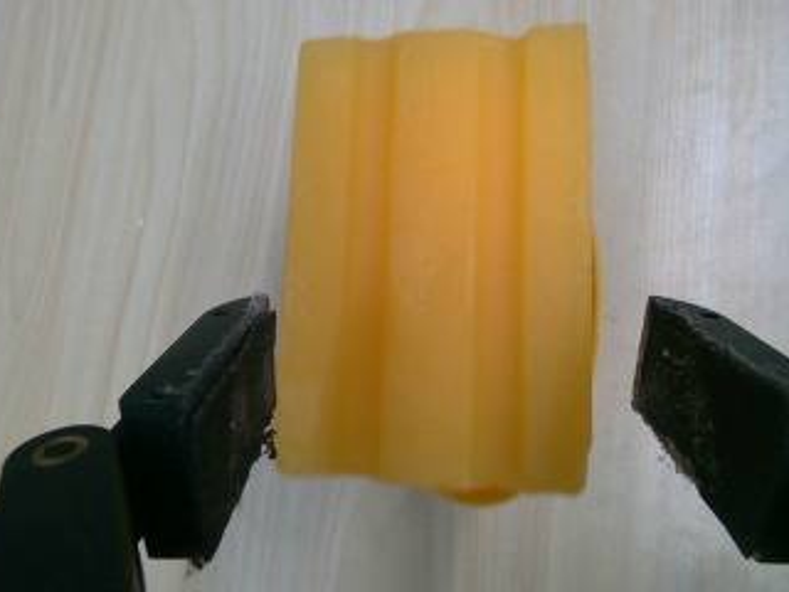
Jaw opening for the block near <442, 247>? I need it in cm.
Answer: 7.0 cm
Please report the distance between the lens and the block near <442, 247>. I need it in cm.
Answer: 11.9 cm
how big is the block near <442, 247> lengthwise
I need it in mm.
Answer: 105 mm
